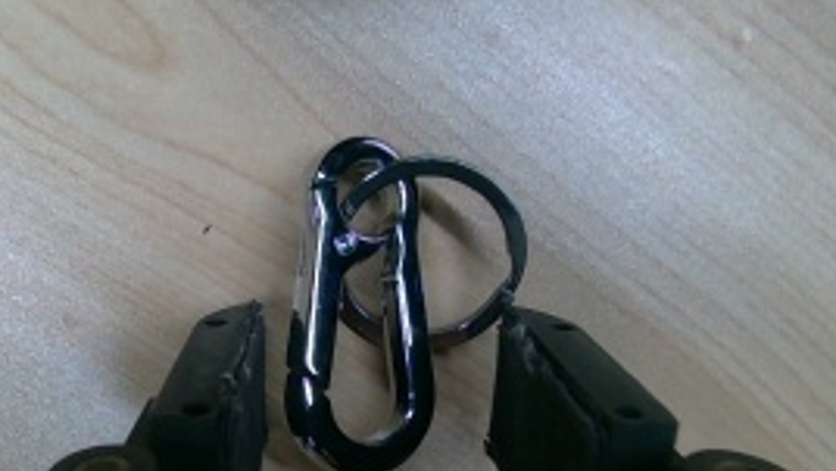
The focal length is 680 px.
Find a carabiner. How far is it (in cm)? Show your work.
Pixel: (338, 247)
Edges: (294, 307), (422, 307)
Size in the image = 422 − 294 = 128 px
True size ≈ 1.6 cm
Distance = focal length × true size / size in the image = 680 × 1.6 / 128 = 8.5 cm
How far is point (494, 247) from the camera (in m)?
0.109
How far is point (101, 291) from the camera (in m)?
0.104
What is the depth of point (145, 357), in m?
0.106
